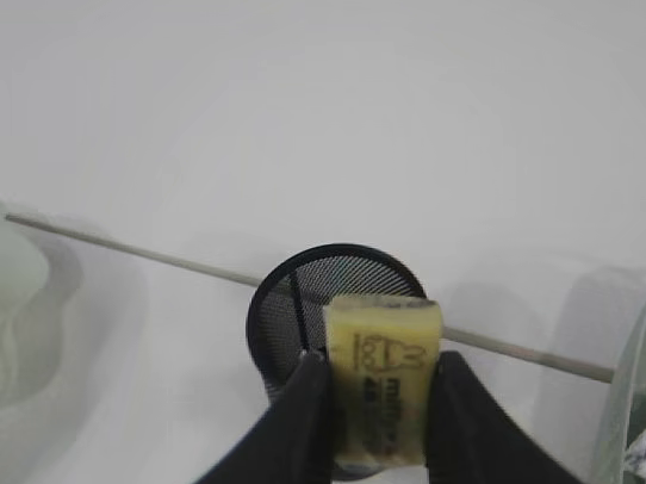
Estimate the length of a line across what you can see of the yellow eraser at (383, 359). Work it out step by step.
Real size ≈ 3.5 cm
Edges: (383, 295), (383, 470)
Size in pixels = 470 - 295 = 175 px
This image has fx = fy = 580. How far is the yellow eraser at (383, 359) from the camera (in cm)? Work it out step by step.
Distance = focal length * real size / size in pixels = 580 * 3.5 / 175 = 11.6 cm
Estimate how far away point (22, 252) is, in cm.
35.2
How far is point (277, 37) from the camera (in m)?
0.578
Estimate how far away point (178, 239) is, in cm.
42.5
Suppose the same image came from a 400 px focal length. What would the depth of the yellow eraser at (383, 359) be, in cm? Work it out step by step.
Distance = focal length * real size / size in pixels = 400 * 3.5 / 175 = 8.0 cm
